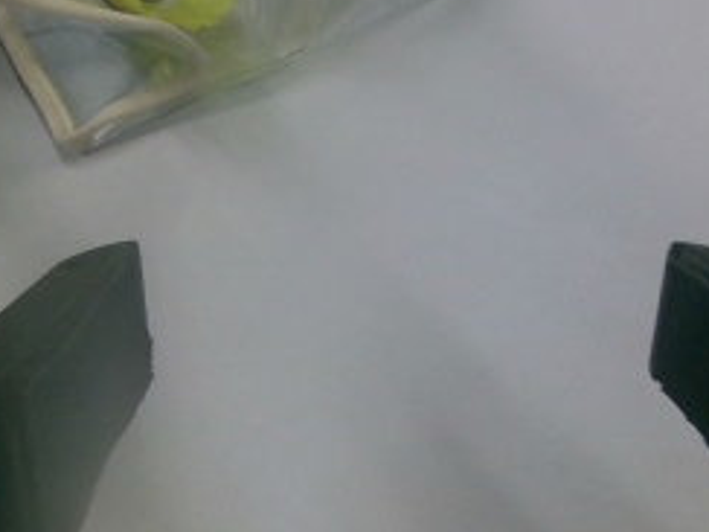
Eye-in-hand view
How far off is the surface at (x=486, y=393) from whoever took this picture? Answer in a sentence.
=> The range from the camera to the surface at (x=486, y=393) is 7.1 inches.
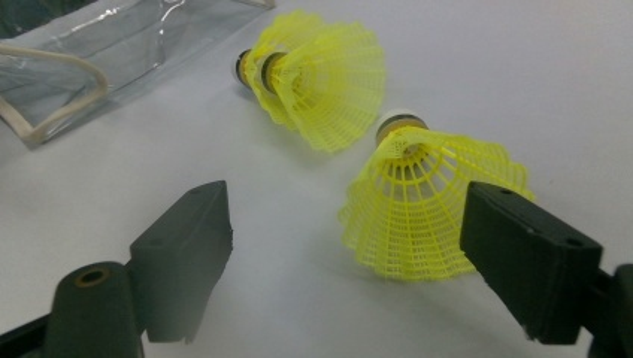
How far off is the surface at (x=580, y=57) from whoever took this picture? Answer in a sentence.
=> The range from the camera to the surface at (x=580, y=57) is 7.9 inches.
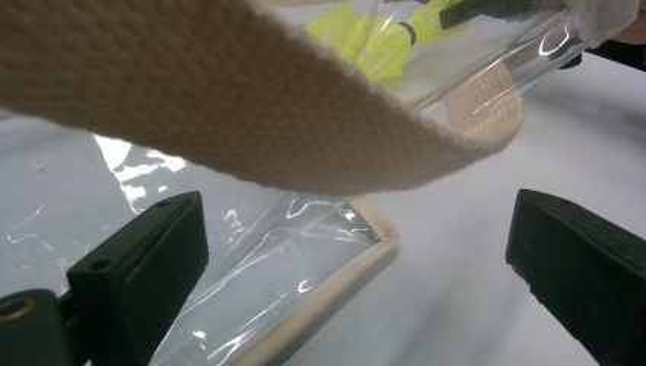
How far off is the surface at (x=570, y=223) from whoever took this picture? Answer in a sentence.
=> The range from the camera to the surface at (x=570, y=223) is 2.8 inches.
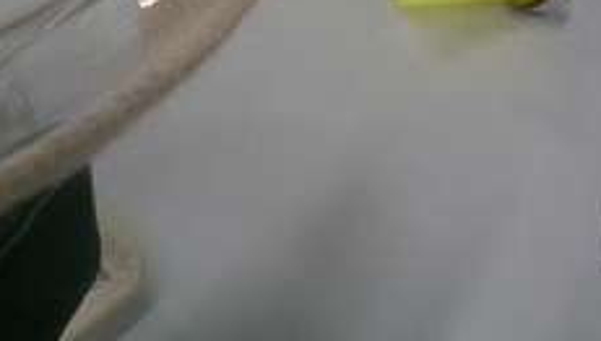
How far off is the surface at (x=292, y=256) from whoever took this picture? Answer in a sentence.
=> The range from the camera to the surface at (x=292, y=256) is 6.3 inches.
